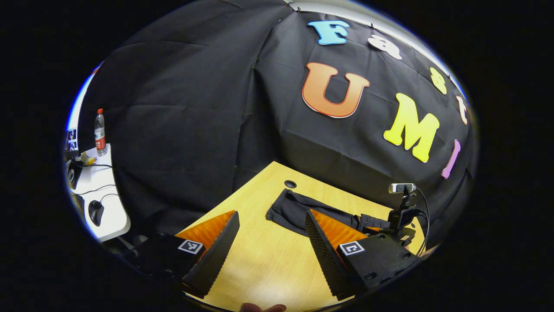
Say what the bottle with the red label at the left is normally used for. Holding a drink
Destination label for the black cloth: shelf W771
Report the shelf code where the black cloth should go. The black cloth should go to shelf W771.
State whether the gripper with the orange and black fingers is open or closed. Open
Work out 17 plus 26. 43
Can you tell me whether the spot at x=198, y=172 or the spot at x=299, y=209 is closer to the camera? the spot at x=299, y=209
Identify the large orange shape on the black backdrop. It is a letter U.
